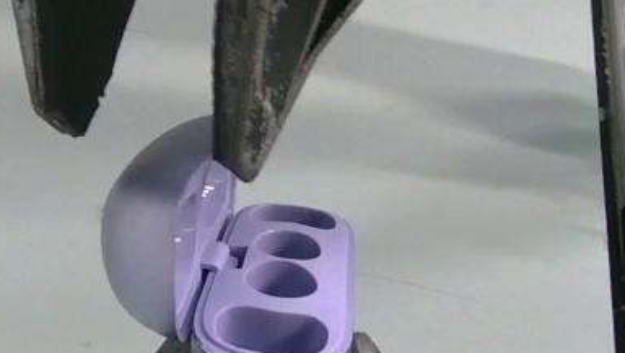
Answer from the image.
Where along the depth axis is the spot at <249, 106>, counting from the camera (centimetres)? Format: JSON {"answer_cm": 11.9}
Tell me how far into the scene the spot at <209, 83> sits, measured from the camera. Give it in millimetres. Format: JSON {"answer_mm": 561}
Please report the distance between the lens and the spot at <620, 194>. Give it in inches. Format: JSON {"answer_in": 21.8}
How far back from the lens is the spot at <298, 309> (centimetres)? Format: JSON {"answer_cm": 11.8}
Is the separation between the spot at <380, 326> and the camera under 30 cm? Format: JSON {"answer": false}
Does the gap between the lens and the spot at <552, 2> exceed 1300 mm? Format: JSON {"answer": false}
